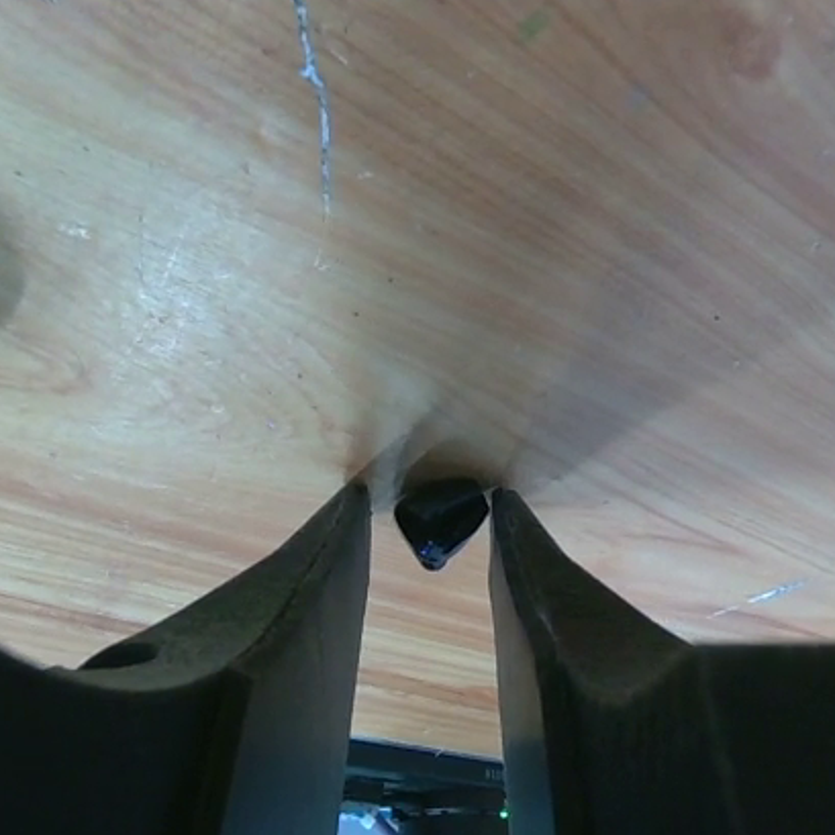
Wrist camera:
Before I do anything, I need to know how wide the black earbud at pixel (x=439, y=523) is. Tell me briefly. 17 mm or so.
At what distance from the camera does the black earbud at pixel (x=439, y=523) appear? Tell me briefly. Roughly 143 mm from the viewpoint.
